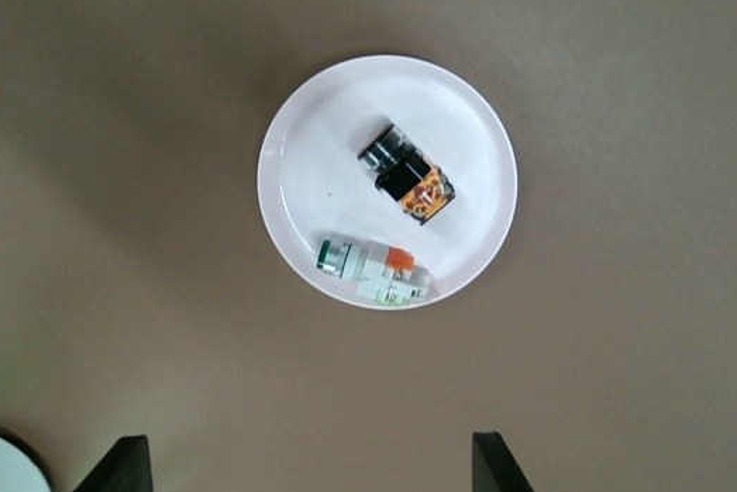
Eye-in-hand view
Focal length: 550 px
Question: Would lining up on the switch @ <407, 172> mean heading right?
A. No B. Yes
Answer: B.

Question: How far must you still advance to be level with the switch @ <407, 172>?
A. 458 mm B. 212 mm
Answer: B.

